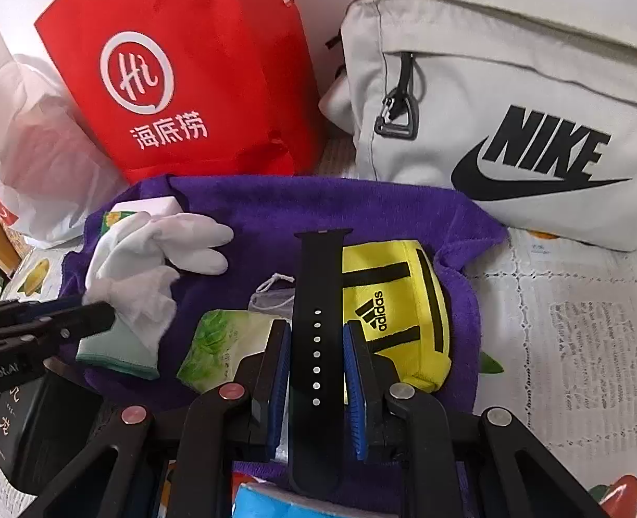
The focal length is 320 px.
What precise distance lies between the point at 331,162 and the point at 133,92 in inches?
8.23

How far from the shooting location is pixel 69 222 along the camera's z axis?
30.7 cm

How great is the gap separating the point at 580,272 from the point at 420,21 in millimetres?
219

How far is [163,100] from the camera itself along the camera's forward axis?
8.94 inches

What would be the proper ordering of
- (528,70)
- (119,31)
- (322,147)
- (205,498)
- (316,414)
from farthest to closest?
(322,147)
(119,31)
(528,70)
(316,414)
(205,498)

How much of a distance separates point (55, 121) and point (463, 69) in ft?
1.414

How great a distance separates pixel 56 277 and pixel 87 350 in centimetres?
21.1

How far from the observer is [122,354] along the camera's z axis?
0.197 metres

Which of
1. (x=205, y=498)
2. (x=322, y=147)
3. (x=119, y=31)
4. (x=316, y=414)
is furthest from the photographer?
(x=322, y=147)

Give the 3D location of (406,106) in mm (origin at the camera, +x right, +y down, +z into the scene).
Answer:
(62, -107, 201)

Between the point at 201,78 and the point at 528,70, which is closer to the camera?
the point at 528,70

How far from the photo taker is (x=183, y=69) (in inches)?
7.91

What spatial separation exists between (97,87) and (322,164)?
0.816 ft

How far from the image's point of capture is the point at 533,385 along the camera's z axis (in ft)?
0.501

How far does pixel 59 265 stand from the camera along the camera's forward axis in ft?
1.071

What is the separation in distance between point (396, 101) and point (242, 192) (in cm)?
15.2

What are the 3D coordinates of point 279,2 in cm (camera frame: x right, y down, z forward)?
(-3.2, -21.4, 20.4)

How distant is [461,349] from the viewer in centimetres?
15.0

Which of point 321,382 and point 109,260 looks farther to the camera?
point 109,260

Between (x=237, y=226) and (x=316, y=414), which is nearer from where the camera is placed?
(x=316, y=414)

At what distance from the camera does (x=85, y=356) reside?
18.6 centimetres

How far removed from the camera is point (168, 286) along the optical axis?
0.156 m

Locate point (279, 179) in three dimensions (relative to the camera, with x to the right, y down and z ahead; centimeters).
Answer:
(-3.2, -6.6, 26.0)
